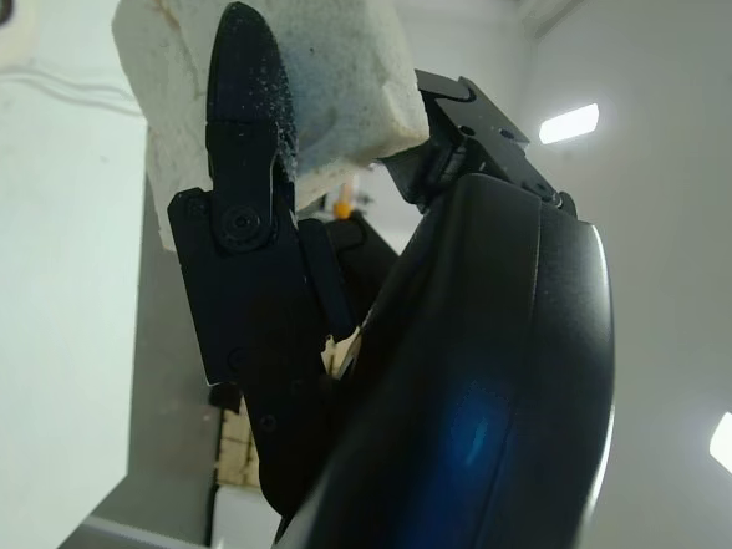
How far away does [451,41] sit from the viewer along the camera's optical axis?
419.8 centimetres

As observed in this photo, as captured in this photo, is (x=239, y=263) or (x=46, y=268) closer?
(x=239, y=263)

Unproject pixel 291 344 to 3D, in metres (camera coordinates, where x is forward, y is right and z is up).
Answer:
(0.075, -0.015, -0.014)

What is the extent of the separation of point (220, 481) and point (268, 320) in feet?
14.86

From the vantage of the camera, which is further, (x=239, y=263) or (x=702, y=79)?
(x=702, y=79)

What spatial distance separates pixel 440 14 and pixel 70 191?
4832mm

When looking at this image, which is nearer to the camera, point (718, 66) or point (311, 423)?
point (311, 423)

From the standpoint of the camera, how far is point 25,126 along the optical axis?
0.35 m

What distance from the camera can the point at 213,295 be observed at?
0.07 metres

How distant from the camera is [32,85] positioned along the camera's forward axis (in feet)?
1.14

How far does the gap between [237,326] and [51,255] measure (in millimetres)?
486

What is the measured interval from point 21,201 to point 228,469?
4.11 meters

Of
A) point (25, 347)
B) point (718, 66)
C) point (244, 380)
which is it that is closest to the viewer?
point (244, 380)

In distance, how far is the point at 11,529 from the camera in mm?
433

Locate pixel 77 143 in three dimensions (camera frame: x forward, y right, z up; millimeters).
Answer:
(420, -345, 156)

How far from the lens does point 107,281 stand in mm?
520

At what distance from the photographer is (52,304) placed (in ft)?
1.42

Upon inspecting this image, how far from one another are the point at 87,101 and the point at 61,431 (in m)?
0.43

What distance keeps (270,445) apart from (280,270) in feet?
0.11

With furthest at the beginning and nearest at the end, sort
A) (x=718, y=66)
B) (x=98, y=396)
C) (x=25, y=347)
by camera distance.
(x=718, y=66), (x=98, y=396), (x=25, y=347)

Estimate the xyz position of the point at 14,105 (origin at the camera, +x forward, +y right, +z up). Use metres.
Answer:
(0.333, -0.344, 0.165)

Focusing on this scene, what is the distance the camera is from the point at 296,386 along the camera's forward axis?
74mm

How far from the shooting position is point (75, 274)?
1.505 feet
